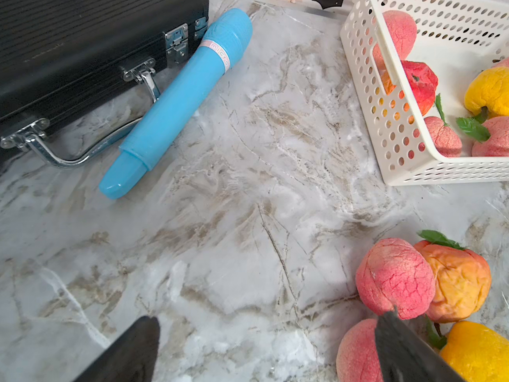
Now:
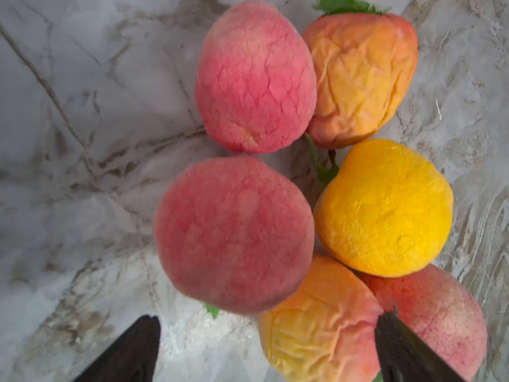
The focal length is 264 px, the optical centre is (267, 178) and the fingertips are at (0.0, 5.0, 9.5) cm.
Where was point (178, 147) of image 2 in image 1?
[340, 306]
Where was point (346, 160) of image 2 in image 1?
[452, 333]
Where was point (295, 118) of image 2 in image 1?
[426, 303]
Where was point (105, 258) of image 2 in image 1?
[298, 376]
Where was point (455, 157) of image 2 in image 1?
out of view
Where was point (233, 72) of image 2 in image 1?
[398, 278]
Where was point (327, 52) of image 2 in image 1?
[436, 267]
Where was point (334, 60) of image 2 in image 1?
[441, 271]
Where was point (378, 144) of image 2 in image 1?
[474, 325]
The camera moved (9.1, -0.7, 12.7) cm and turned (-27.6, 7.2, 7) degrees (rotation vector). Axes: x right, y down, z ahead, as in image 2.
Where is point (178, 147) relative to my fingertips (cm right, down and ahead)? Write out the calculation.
In image 1: (340, 306)
Lens distortion: small
Without the rotation = (340, 306) rotated by (27.6, -7.2, -7) degrees = (306, 162)
Disparity in x = 306 - 178 = 128 px
Pixels from centre = 306 - 267 = 39 px
Depth = (focal length * move right - pixels from centre * move ahead) / disparity = (264 * 9.1 - 39 * 12.7) / 128 = (2402.4 - 495.3) / 128 = 1907.1 / 128 = 14.9 cm
Right of the camera = (x - centre x) * depth / focal length = (178 - 267) * 14.9 / 264 = -5.0 cm
Down from the camera = (y - centre y) * depth / focal length = (147 - 178) * 14.9 / 264 = -1.7 cm
Offset = (right, down, depth) - fingertips = (-5.0, -1.7, 14.9) - (0.0, 5.0, 9.5) = (-5.0, -6.7, 5.4) cm
Would closing now pinch that exact spot? no
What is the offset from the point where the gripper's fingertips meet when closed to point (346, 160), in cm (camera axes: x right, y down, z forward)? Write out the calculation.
In image 1: (452, 333)
Lens distortion: small, but non-square pixels can throw off triangulation
Depth ~ 14.0 cm
Right of the camera = (x - centre x) * depth / focal length = (346 - 267) * 14.0 / 264 = 4.2 cm
Down from the camera = (y - centre y) * depth / focal length = (160 - 178) * 14.0 / 264 = -1.0 cm
Offset = (right, down, depth) - fingertips = (4.2, -1.0, 14.0) - (0.0, 5.0, 9.5) = (4.2, -6.0, 4.5) cm
Would closing now pinch that exact spot? no
